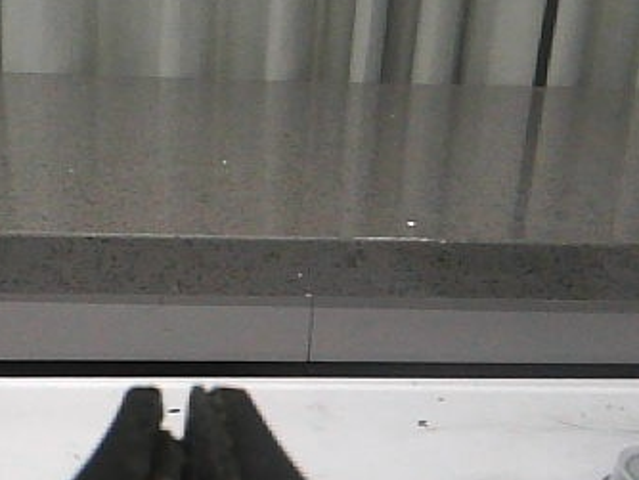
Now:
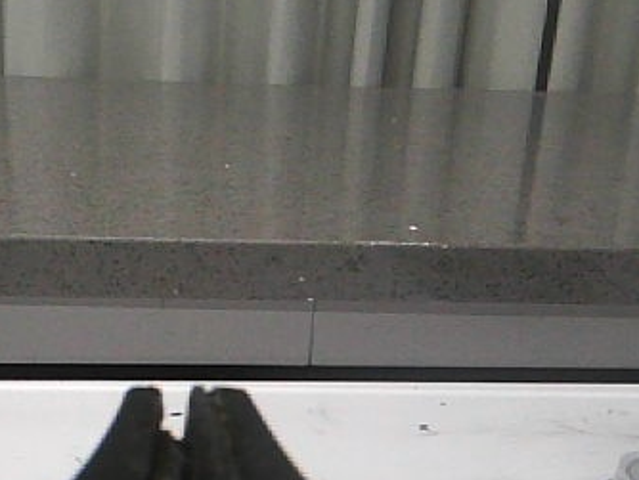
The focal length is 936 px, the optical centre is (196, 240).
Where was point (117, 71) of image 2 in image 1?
[115, 68]
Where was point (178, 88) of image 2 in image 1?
[177, 84]
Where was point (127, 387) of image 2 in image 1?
[126, 385]
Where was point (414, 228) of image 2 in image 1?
[412, 224]
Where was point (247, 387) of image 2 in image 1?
[247, 385]
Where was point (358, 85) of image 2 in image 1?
[357, 81]
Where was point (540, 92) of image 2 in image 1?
[539, 88]
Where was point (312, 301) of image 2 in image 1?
[311, 297]
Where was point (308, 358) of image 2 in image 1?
[307, 354]
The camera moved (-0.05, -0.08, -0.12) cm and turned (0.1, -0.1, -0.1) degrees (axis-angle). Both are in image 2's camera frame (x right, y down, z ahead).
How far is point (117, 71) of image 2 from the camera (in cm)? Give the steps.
In image 1: (115, 68)
Lens distortion: small
With the camera's turn undone = (115, 68) rotated by (-0.1, 0.1, 0.1) degrees = (117, 70)
Parallax in y = 70 - 71 = -1 px, too small to triangulate
Depth by eye ≈ 121.5 cm
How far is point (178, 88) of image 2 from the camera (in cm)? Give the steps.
In image 1: (177, 84)
Lens distortion: small
With the camera's turn undone = (177, 84) rotated by (-0.1, 0.1, 0.1) degrees = (179, 86)
Parallax in y = 86 - 88 = -2 px, too small to triangulate
Depth by eye ≈ 112.9 cm
